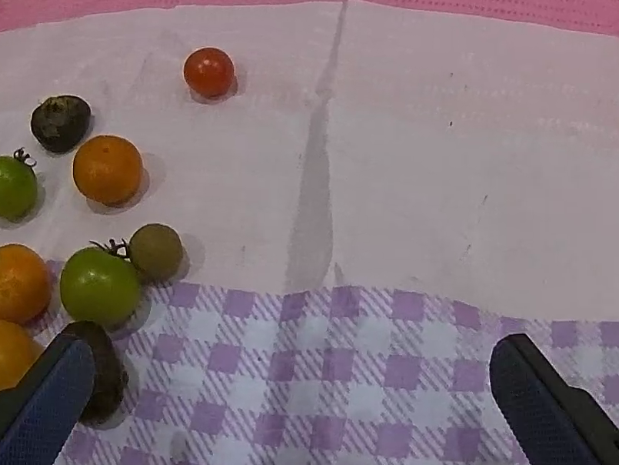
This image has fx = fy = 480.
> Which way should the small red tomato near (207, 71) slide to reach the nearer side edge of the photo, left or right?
left
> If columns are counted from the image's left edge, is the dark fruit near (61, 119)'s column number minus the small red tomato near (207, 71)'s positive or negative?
negative
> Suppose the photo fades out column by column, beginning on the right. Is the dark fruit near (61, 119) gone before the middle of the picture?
no
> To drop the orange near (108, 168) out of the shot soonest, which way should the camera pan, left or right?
right
